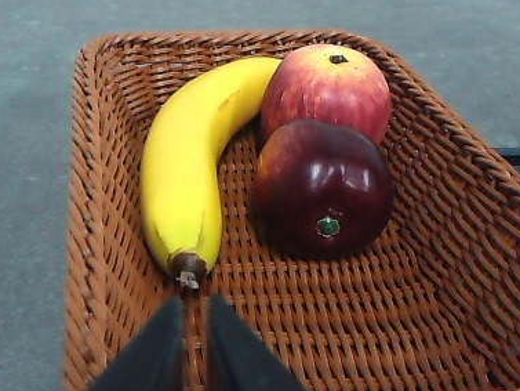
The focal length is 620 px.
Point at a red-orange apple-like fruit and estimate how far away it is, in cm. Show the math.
Position in the image: (330, 89)
Edges: (267, 90), (391, 94)
Apparent span = sqrt((391 - 267)**2 + (94 - 90)**2) = 124 px
Actual span ~ 6.5 cm
Distance = focal length * actual span / apparent span = 620 * 6.5 / 124 = 32.5 cm
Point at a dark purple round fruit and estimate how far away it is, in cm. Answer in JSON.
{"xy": [323, 185], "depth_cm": 27.4}
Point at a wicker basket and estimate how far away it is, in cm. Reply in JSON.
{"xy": [461, 248], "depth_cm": 28.1}
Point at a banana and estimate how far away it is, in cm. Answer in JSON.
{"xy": [188, 165], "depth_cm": 28.9}
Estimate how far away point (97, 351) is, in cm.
18.7
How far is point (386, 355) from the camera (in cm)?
25.4
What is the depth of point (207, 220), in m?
0.264
